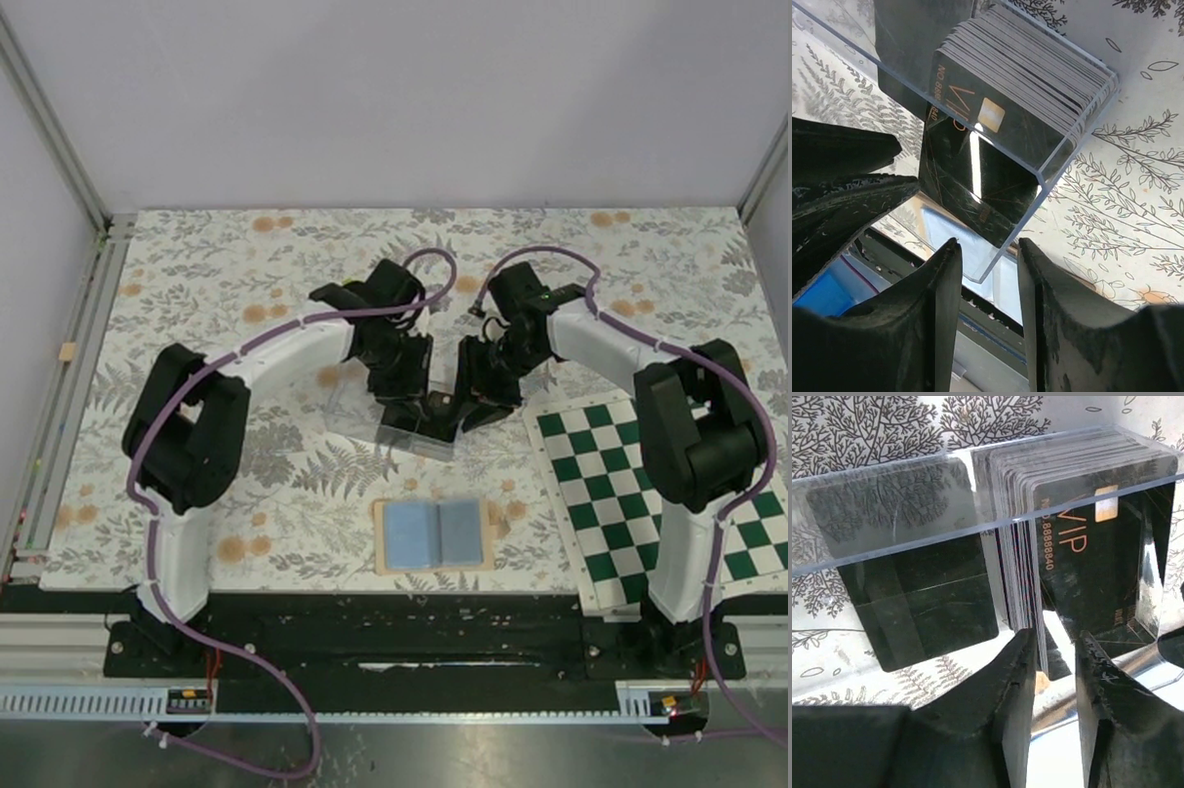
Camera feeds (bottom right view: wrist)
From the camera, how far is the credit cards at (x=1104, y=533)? Roughly 13.7 cm.
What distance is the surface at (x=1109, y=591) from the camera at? The camera is 15.2 cm from the surface at (x=1109, y=591).
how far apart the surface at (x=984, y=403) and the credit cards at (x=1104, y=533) Straight line: 6.3 cm.
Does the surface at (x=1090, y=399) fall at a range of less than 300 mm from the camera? yes
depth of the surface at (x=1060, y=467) Roughly 13.2 cm from the viewpoint.
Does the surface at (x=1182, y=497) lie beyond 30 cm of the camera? no
